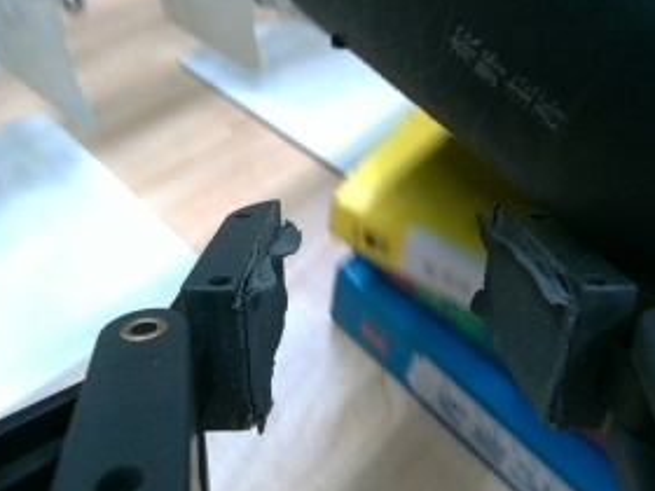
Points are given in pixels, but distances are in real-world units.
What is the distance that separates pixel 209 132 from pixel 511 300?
0.619ft

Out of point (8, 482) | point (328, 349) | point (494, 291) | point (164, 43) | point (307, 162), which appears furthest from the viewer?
point (164, 43)

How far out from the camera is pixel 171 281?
18.4 centimetres

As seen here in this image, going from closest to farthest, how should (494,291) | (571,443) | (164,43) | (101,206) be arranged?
(494,291)
(571,443)
(101,206)
(164,43)

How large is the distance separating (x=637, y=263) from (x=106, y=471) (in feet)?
0.250

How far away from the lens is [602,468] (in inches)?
4.56

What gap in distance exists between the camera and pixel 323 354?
16.7 centimetres

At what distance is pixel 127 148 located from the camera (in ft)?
0.766

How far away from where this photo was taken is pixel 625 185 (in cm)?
6.7

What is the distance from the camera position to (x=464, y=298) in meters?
0.119

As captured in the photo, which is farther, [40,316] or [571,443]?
[40,316]

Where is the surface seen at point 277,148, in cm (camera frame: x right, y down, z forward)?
(-2.3, -4.5, 23.8)

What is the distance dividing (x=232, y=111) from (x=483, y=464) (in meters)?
0.195

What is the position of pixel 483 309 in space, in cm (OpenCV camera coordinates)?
(3.2, 1.3, 10.4)

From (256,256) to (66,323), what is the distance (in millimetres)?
113

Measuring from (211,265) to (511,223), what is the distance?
0.054 metres

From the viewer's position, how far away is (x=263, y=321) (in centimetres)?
8.7

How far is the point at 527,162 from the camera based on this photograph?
0.078m

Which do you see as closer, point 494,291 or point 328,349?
point 494,291

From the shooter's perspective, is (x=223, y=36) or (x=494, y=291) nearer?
(x=494, y=291)

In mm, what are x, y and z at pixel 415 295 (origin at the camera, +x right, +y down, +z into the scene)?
(25, 14, 143)

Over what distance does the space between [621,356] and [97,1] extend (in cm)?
36.2

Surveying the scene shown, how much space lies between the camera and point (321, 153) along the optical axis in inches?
9.18
